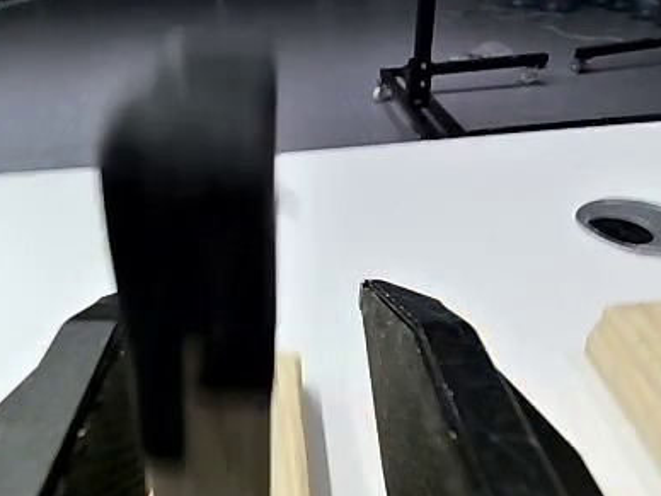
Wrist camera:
Input: Along the viewing direction, how far away is the spot at pixel x=592, y=317 in inches? Answer in a sentence.
Output: The spot at pixel x=592, y=317 appears at a camera distance of 9 inches.
Input: distance from camera to the spot at pixel x=479, y=145 in inches? Answer in a sentence.
Output: The scene depth at the spot at pixel x=479, y=145 is 15 inches.
Input: Say the depth of the spot at pixel x=486, y=248. Answer in inches. Answer in a sentence.
Output: Along the camera's viewing axis, the spot at pixel x=486, y=248 is 11 inches out.
Input: How far does the camera sit from the spot at pixel x=225, y=63 in inches? Answer in a sentence.
Output: The image puts the spot at pixel x=225, y=63 at a depth of 2 inches.
